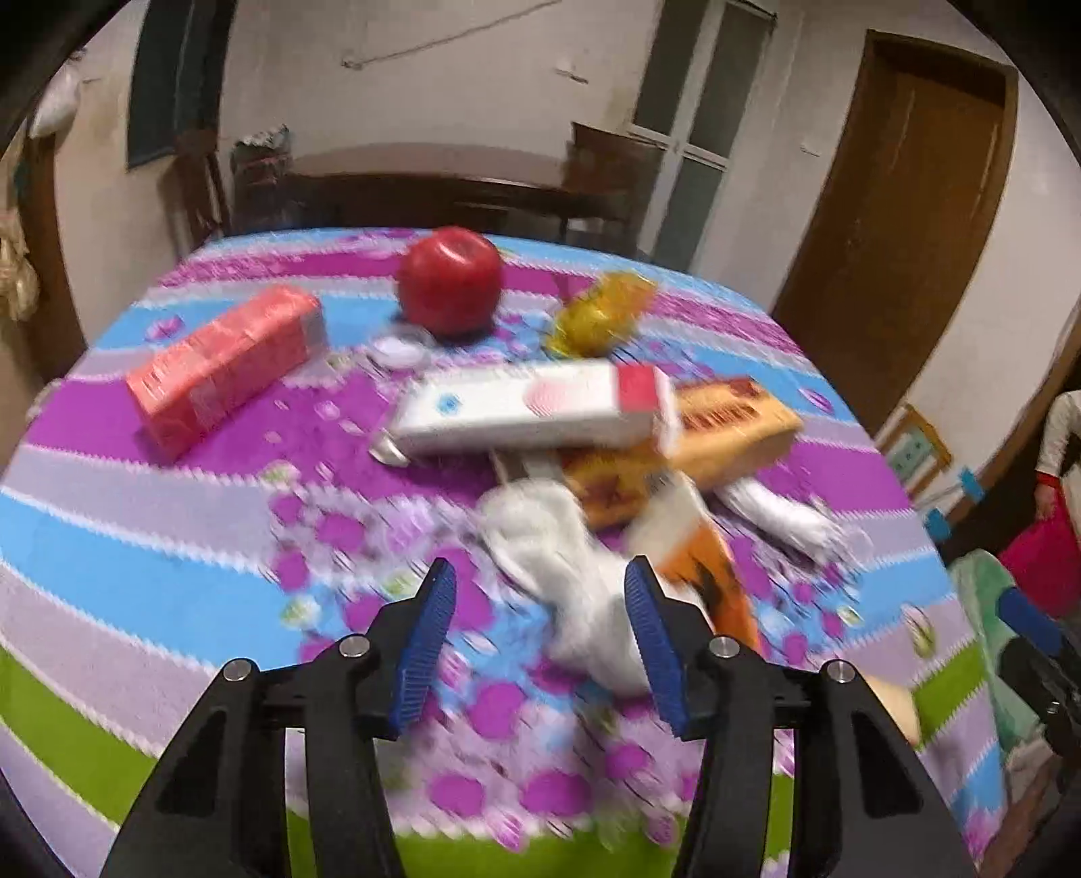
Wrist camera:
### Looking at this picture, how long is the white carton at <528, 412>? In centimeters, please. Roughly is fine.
13 cm.

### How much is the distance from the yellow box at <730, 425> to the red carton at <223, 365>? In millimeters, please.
263 mm.

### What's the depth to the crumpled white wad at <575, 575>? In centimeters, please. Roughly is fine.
14 cm.

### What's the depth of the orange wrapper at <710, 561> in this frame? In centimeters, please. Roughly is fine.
13 cm.

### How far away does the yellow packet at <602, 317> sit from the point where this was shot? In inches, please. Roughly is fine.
11 in.

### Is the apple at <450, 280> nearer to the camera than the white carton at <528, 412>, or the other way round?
The white carton.

